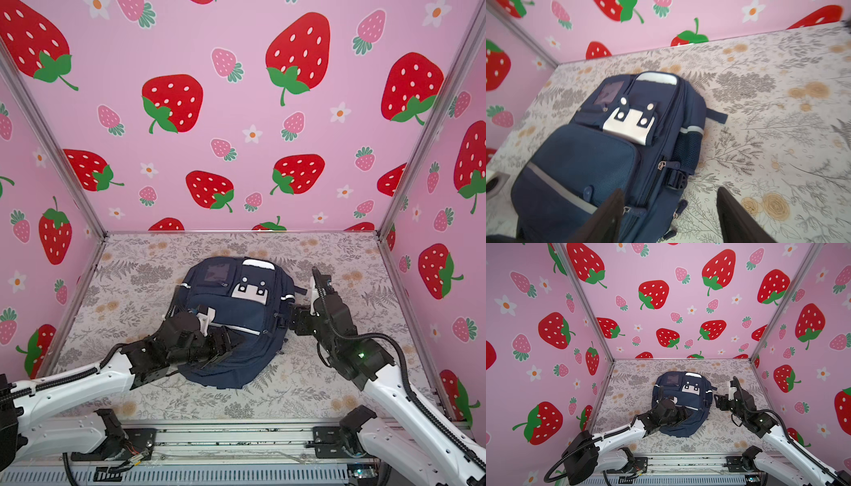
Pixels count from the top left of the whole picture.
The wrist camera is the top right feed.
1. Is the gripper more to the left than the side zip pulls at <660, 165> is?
nope
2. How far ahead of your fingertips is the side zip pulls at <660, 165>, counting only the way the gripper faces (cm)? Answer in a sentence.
In the gripper's forward direction, the gap from the tips to the side zip pulls at <660, 165> measures 10.8cm.
